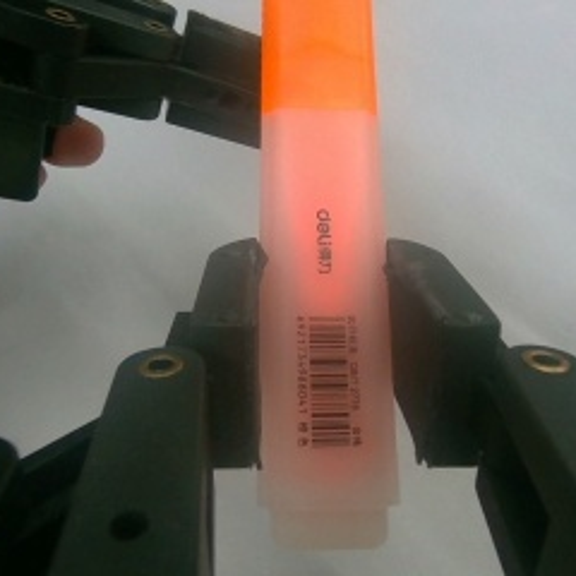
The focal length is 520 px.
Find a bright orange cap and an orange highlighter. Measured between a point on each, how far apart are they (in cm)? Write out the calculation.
Bright orange cap: at (318, 30), depth ~ 10.3 cm
Orange highlighter: at (330, 486), depth ~ 8.9 cm
Difference in the image plane ~ 8.5 cm
Depth difference = 10.3 - 8.9 = 1.4 cm
Total distance = sqrt(difference in the image plane**2 + depth difference**2) = sqrt(8.5**2 + 1.4**2) = 8.6 cm
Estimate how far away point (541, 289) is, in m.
0.185
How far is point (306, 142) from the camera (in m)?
0.099
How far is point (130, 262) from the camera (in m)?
0.203
